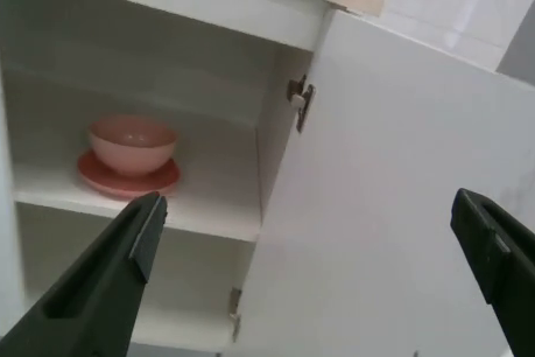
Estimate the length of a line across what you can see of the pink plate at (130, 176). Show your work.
Actual size ≈ 14.5 cm
Endpoints: (80, 171), (177, 181)
Size in the image = sqrt((177 - 80)^2 + (181 - 171)^2) = 98 px
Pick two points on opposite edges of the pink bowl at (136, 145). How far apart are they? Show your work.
Actual size ≈ 12.2 cm
Endpoints: (92, 145), (174, 145)
Size in the image = 174 - 92 = 82 px
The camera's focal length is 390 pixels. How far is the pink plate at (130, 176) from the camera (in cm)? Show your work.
Depth = focal length * actual size / size in the image = 390 * 14.5 / 98 = 57.7 cm
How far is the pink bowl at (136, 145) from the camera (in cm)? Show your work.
Depth = focal length * actual size / size in the image = 390 * 12.2 / 82 = 58.0 cm
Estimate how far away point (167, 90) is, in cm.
90.8
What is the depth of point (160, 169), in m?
0.639
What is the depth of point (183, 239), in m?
0.896
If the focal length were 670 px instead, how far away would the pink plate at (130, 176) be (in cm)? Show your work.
Depth = focal length * actual size / size in the image = 670 * 14.5 / 98 = 99.1 cm
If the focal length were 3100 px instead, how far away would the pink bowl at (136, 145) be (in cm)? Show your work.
Depth = focal length * actual size / size in the image = 3100 * 12.2 / 82 = 461.2 cm
